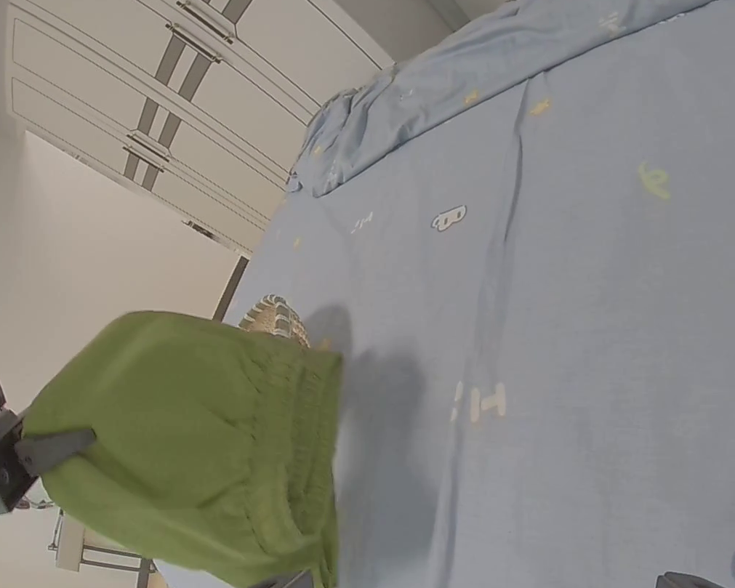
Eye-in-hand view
(1) What distance separates the spot at (448, 378) from the camera?
Solution: 309 mm
(2) Along the camera's depth axis, how much farther is the spot at (391, 106) than the spot at (490, 197)?
Solution: 376 mm
(3) What's the distance from my viewpoint to the spot at (445, 275)?
Solution: 392 mm
(4) Is the camera more than 4000 mm away from the spot at (230, 155)? True or false?
Solution: false
(5) Am I right that the spot at (336, 298) is closer to the camera than the spot at (146, 281), or not? True or false?
Solution: true
